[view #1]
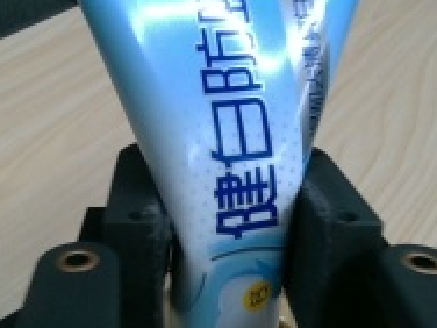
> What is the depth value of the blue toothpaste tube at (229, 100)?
8.4 centimeters
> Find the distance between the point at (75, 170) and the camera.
27.6 centimeters
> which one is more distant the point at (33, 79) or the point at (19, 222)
the point at (33, 79)
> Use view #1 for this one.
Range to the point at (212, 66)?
8.4 centimeters
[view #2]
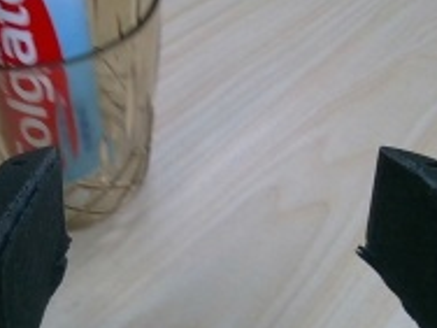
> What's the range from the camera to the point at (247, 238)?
21.9 centimeters
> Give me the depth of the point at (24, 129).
15.0 centimeters
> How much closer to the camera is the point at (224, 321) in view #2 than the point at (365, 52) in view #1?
21.7 centimeters
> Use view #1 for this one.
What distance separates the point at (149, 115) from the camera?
8.3 centimeters
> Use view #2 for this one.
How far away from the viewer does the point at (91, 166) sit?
17.6 centimeters
